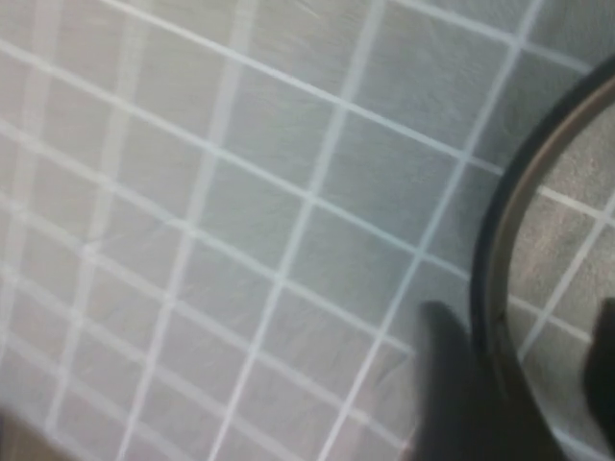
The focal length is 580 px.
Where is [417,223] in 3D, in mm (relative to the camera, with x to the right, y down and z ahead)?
(48, -6, 235)

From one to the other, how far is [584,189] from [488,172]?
1.30 inches

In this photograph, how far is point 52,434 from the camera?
1.176 ft

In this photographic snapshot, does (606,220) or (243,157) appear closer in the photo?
(606,220)

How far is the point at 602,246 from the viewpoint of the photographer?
20.8cm

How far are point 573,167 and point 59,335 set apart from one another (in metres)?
0.283

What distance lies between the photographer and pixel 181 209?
0.283 m

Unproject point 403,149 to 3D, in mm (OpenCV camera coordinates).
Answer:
(41, -35, 230)

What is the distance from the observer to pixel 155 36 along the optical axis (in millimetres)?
266

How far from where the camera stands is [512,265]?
0.731 ft

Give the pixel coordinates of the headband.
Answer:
[499, 240]

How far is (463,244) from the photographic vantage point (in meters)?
0.229

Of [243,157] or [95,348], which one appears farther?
[95,348]

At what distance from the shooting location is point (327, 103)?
0.239 m

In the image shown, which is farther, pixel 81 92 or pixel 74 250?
pixel 74 250

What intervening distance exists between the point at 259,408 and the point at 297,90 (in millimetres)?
155

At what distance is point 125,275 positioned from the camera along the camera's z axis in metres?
0.308

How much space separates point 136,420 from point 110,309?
65 millimetres
